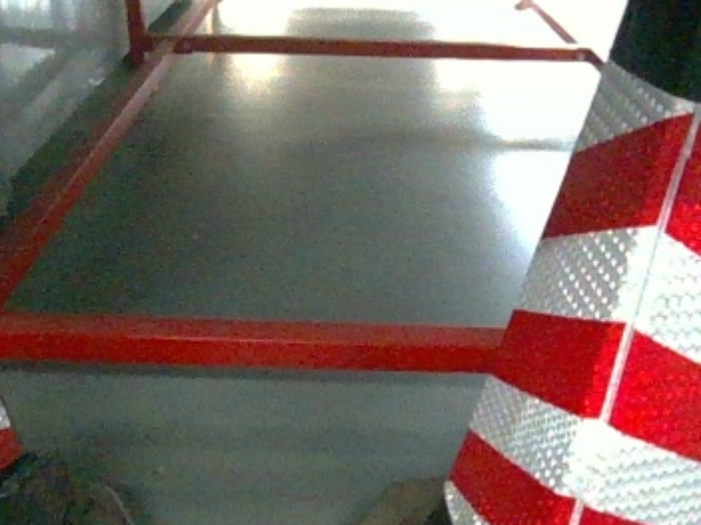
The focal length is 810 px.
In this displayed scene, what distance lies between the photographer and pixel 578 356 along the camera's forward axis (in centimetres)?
52.4

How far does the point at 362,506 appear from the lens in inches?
33.35

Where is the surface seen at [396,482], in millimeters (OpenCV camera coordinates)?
(50, 240, 870)

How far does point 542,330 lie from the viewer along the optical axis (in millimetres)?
572

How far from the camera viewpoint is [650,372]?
0.49 meters

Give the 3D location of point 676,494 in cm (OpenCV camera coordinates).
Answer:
(21.6, 15.4, 53.3)

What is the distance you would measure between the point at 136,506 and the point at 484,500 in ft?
1.29

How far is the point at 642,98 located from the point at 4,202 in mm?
1150

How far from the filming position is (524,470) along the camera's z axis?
0.58m

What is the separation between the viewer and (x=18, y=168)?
1397 mm

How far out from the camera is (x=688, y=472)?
1.731 feet

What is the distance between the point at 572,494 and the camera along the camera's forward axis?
0.53 m

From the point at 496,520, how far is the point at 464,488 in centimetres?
6.7

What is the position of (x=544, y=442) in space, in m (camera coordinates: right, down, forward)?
(0.134, 0.125, 0.558)

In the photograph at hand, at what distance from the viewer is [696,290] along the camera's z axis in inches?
18.76
